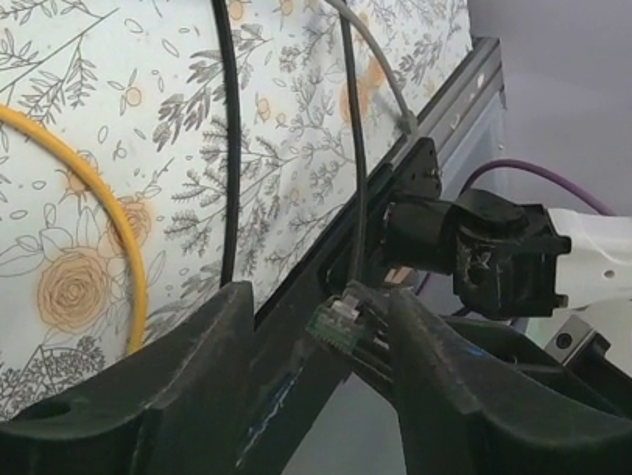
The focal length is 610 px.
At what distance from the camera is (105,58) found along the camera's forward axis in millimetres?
285

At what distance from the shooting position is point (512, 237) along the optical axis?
1.412ft

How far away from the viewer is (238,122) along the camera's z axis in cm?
35.7

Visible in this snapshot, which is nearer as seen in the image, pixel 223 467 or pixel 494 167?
pixel 223 467

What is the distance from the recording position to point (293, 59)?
1.310 ft

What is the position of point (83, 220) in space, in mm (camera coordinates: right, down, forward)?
(-110, -8, 289)

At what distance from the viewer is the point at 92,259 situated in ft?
0.98

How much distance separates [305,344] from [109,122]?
238mm

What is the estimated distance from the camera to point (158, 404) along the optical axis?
0.252 feet

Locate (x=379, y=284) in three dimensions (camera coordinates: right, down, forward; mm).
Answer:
(55, 40, 532)

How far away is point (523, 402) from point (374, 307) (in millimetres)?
90

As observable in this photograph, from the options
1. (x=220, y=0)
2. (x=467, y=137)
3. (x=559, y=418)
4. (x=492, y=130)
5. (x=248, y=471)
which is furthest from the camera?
(x=492, y=130)

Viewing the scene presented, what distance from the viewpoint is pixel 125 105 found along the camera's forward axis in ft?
0.98

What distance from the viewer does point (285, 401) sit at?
1.488ft

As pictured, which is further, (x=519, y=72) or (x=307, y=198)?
(x=519, y=72)

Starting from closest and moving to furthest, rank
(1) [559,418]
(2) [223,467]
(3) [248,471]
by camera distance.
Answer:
(1) [559,418], (2) [223,467], (3) [248,471]

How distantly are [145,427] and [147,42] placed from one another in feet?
0.89

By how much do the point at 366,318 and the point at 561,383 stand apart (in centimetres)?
7.4

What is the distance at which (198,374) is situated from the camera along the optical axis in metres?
0.09

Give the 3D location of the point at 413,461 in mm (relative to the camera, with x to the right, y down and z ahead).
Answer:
(17, 38, 104)

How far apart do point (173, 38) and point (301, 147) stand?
0.424 feet

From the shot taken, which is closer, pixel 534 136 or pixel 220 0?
pixel 220 0

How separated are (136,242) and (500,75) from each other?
0.54 meters
